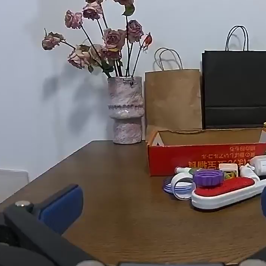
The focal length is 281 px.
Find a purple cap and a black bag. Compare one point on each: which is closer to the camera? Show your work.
Purple cap: pixel (208, 178), depth: about 46.0 cm
Black bag: pixel (237, 88), depth: about 96.5 cm
Depths: 46.0 < 96.5
Answer: purple cap
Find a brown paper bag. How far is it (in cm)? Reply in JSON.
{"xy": [172, 99], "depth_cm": 102.3}
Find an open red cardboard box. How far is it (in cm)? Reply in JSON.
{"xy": [217, 156], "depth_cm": 61.6}
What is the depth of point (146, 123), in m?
1.067
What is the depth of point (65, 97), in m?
1.103
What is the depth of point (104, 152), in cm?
87.4
